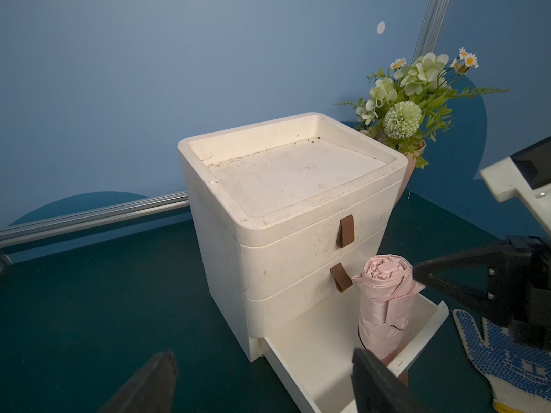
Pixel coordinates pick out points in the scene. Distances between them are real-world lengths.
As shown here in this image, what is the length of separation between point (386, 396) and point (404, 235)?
56.9 cm

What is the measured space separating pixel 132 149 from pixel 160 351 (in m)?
0.404

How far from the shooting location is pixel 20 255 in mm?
486

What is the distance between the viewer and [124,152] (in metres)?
0.512

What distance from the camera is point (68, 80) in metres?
0.412

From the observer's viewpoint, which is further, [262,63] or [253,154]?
[262,63]

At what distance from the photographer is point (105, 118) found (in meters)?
0.466

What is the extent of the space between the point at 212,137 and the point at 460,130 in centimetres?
64.4

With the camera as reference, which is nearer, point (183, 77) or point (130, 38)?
point (130, 38)

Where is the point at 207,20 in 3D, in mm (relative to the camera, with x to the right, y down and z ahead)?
(-132, -333, 462)

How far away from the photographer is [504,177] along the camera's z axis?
0.215 m

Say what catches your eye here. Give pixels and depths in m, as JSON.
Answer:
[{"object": "blue-dotted glove", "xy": [522, 365], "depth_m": 0.338}]

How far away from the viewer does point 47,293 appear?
418mm

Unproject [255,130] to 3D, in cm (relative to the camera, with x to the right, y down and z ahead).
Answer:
(-3.2, -10.7, 36.0)

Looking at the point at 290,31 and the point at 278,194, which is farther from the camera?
the point at 290,31

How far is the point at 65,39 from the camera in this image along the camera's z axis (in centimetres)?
38.8

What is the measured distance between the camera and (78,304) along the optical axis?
0.403m

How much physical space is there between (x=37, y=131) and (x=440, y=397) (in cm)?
78.4
